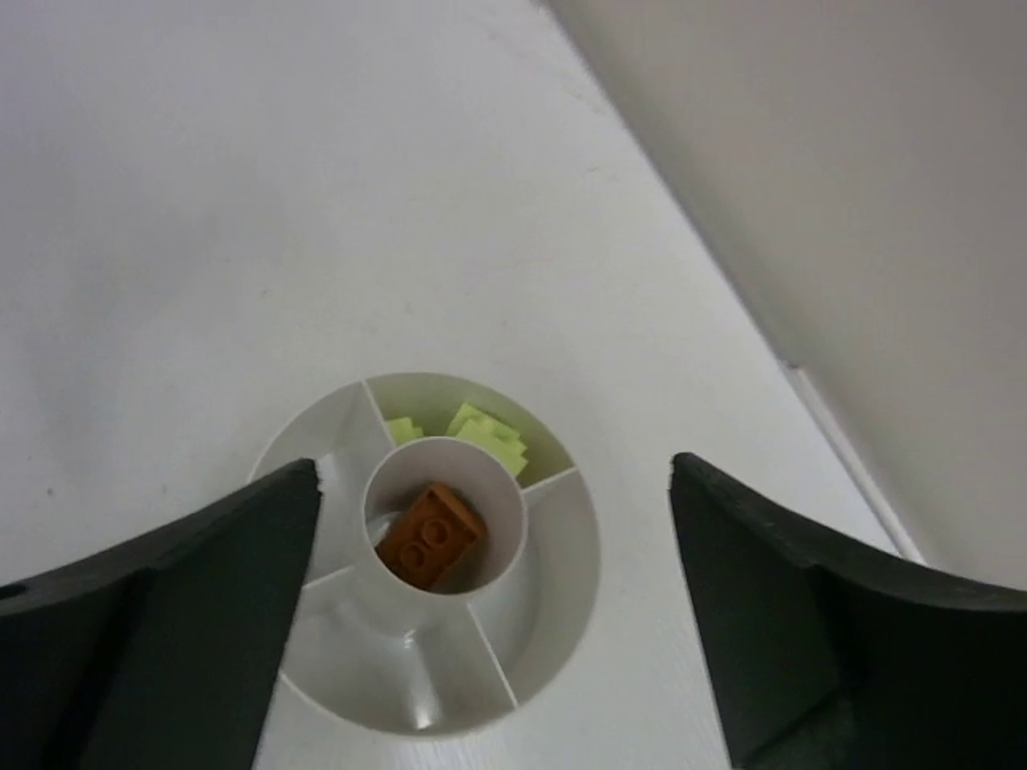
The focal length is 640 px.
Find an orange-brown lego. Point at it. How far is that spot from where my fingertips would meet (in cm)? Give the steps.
Where the fingertips would meet: pixel (494, 471), depth ≈ 14.9 cm
Orange-brown lego: pixel (440, 530), depth ≈ 26.9 cm
Forward = object depth - fingertip depth = 26.9 - 14.9 = 12.0 cm
Right of the fingertips ≈ -2.7 cm
Down from the fingertips ≈ 4.0 cm
Distance = √(forward² + right² + down²) = √(12.0² + (-2.7)² + 4.0²) = 12.9 cm
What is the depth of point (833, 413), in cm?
50.4
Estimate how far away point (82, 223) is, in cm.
37.1
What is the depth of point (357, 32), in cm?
53.3
